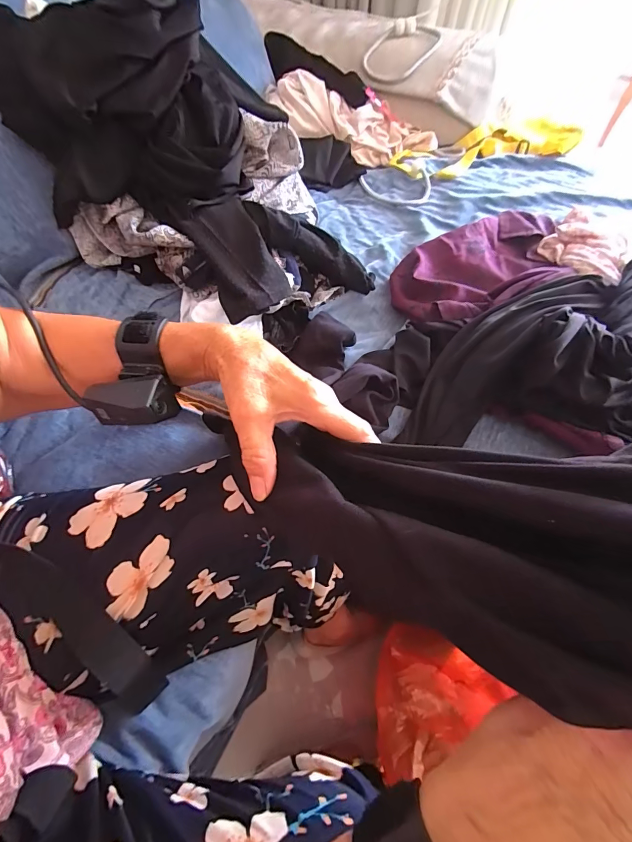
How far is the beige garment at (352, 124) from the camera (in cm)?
78.0
